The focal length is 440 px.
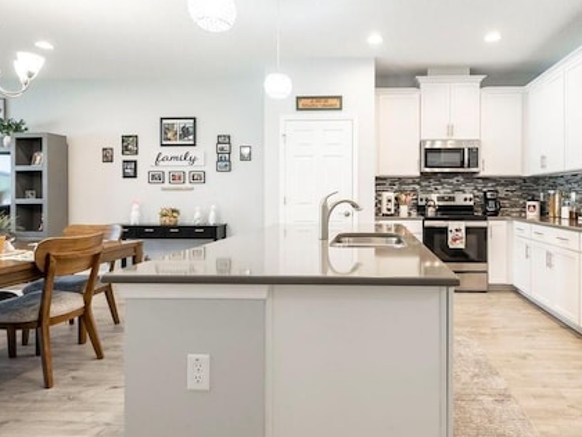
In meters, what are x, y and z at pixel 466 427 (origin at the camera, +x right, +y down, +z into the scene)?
(0.85, 1.00, 2.05)

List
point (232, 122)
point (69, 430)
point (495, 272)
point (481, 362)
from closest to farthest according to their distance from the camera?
point (69, 430)
point (481, 362)
point (495, 272)
point (232, 122)

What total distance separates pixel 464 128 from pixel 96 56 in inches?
170

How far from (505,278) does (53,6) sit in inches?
202

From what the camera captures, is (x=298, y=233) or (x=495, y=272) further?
(x=495, y=272)

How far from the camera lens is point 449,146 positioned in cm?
495

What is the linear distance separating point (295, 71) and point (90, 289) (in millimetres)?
3128

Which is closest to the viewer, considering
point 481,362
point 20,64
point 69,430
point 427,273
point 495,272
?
point 427,273

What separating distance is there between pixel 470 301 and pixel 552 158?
1.70m

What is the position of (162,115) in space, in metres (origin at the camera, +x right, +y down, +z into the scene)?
(-1.71, -1.41, 6.24)

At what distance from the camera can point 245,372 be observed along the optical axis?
55.7 inches

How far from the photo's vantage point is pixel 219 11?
88.4 inches

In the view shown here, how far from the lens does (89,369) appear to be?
10.0ft

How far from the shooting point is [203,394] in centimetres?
144

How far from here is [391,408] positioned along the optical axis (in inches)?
52.5

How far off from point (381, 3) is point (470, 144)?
7.38ft

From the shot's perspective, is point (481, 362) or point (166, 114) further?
point (166, 114)

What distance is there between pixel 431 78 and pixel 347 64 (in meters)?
1.03

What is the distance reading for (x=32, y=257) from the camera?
9.61ft

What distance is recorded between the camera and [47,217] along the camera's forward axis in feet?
19.8

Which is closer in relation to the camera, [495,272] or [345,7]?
[345,7]

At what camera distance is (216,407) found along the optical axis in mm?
1431

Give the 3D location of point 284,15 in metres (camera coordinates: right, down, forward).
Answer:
(-0.04, -1.74, 3.75)
